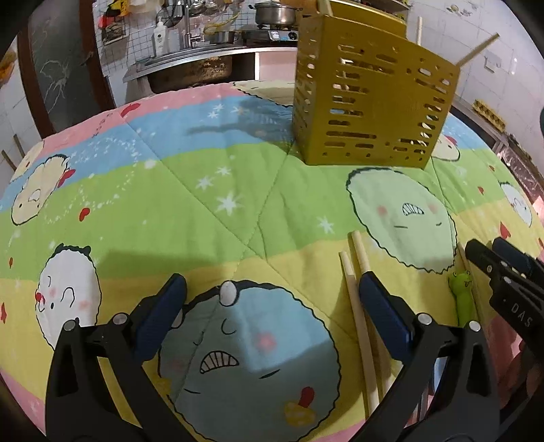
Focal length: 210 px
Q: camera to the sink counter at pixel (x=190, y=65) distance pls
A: Approximately 717 millimetres.
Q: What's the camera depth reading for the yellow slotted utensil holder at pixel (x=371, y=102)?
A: The camera is 137 millimetres from the yellow slotted utensil holder at pixel (x=371, y=102).
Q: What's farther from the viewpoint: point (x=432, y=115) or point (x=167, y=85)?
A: Point (x=167, y=85) is farther.
